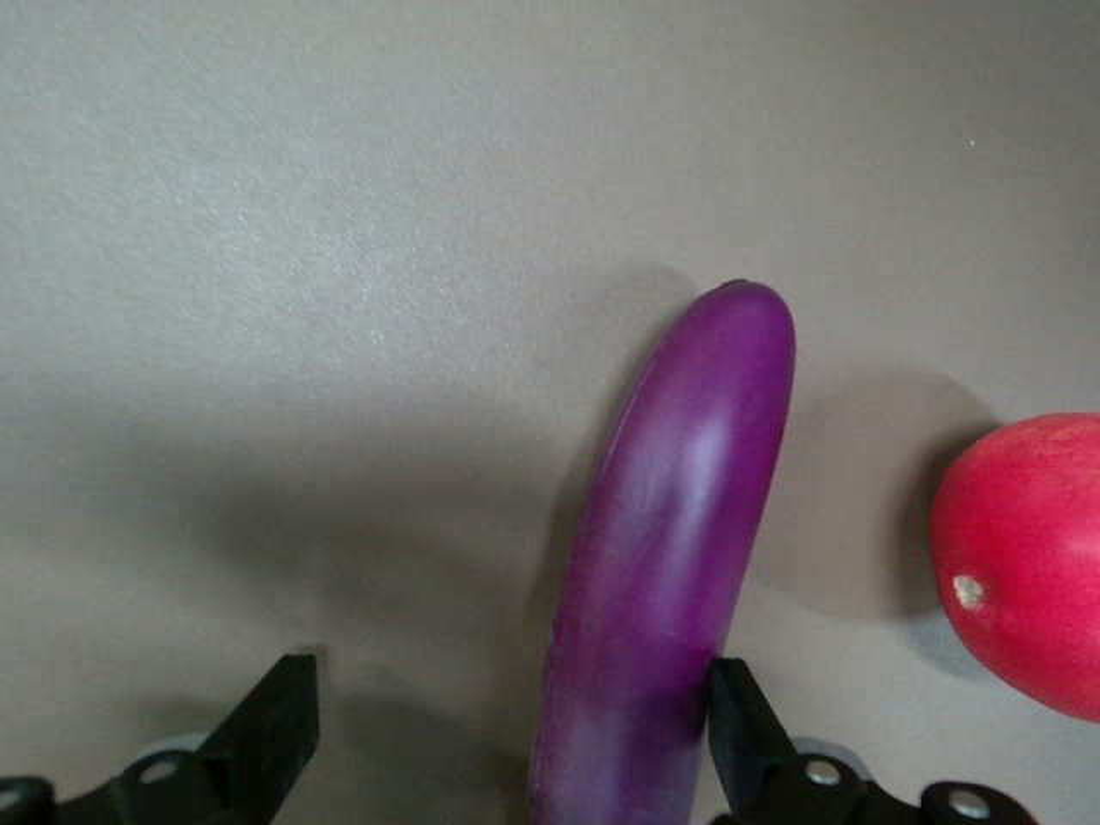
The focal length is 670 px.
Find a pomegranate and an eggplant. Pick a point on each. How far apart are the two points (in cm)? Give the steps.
Pomegranate: at (1032, 559), depth ≈ 14.7 cm
Eggplant: at (690, 516), depth ≈ 13.7 cm
Difference across the image ≈ 8.0 cm
Depth difference = 14.7 - 13.7 = 1.0 cm
Distance = sqrt(difference across the image^2 + depth difference^2) = sqrt(8.0^2 + 1.0^2) = 8.1 cm
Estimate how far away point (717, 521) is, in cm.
13.9
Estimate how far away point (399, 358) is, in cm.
15.3
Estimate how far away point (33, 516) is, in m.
0.135
